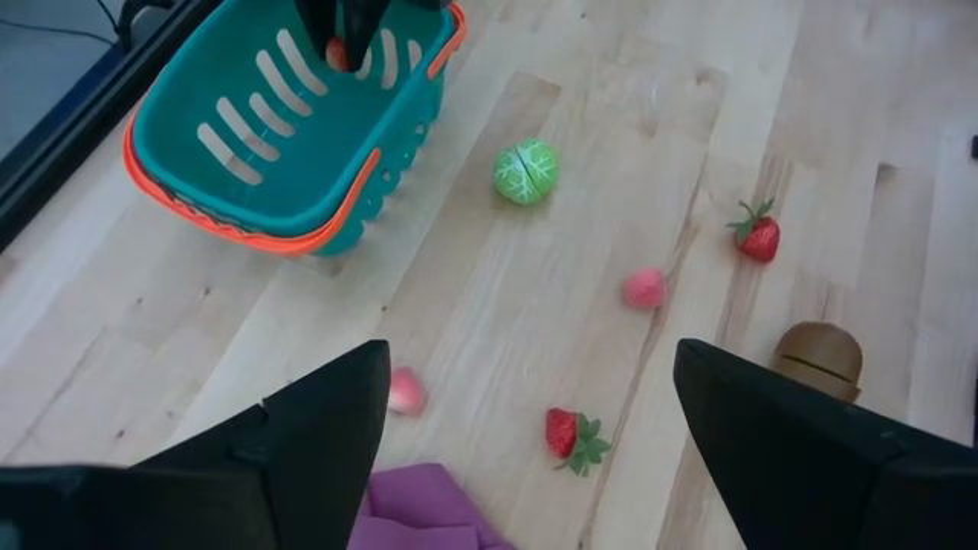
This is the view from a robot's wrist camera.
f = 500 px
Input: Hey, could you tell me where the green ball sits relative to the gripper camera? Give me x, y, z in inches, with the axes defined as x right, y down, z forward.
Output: (1.0, -3.4, 14.8)
